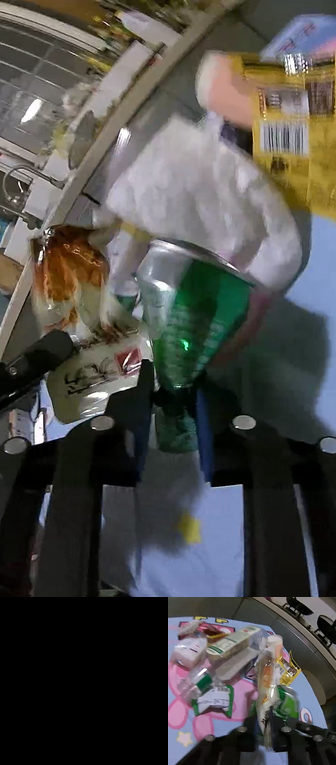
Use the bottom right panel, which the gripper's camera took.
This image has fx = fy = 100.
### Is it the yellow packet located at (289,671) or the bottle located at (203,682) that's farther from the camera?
yellow packet

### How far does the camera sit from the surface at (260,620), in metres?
0.749

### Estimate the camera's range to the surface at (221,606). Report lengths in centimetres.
64.9

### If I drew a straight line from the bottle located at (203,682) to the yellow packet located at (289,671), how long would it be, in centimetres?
23.4

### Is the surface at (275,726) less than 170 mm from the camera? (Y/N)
Y

